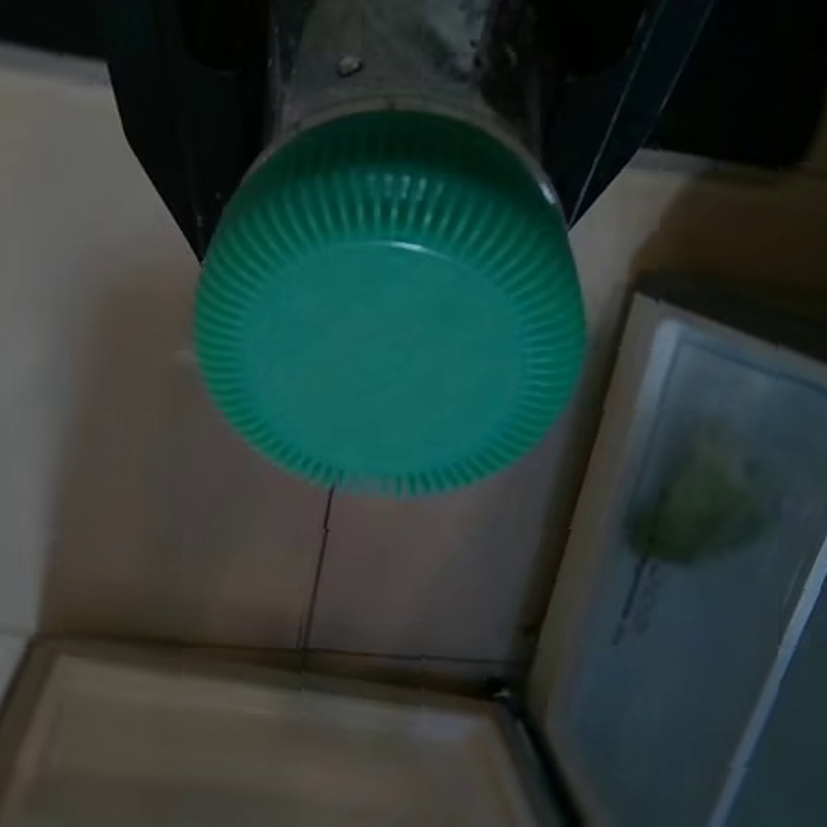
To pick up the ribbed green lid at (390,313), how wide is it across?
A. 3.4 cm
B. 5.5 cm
A
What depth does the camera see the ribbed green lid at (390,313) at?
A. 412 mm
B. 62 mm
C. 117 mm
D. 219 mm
B
